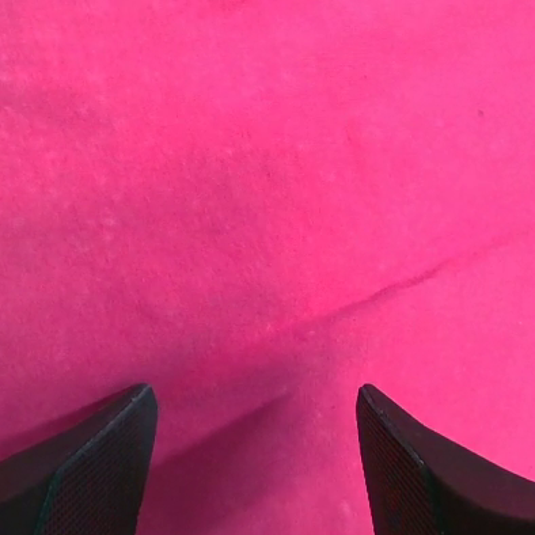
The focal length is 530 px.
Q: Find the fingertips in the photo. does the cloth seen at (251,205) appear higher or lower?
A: higher
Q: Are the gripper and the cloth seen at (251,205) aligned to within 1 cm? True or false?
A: false
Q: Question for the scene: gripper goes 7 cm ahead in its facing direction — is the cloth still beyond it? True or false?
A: false
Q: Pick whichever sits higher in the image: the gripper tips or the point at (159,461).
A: the gripper tips
